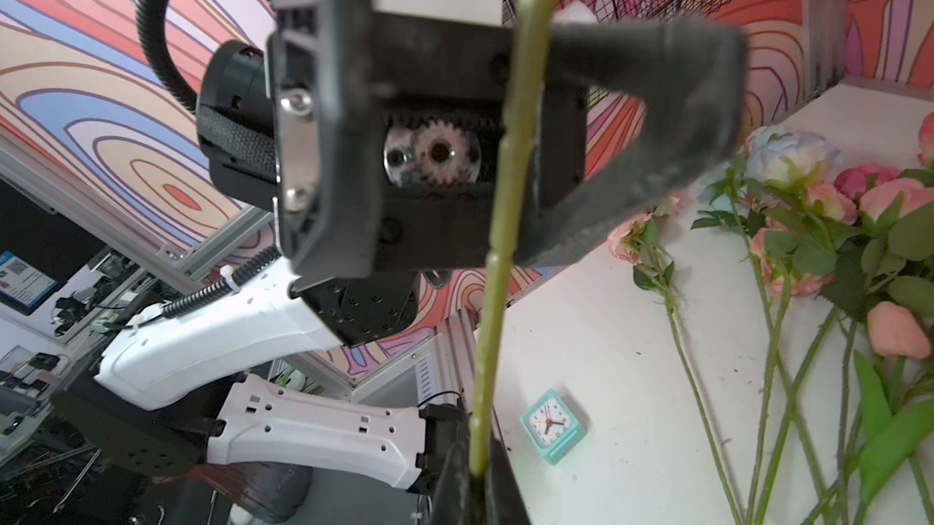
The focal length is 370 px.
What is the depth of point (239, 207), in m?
0.552
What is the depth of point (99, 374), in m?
0.267
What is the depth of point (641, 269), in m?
0.535
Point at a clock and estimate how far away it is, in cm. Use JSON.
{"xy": [553, 426], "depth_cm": 46.5}
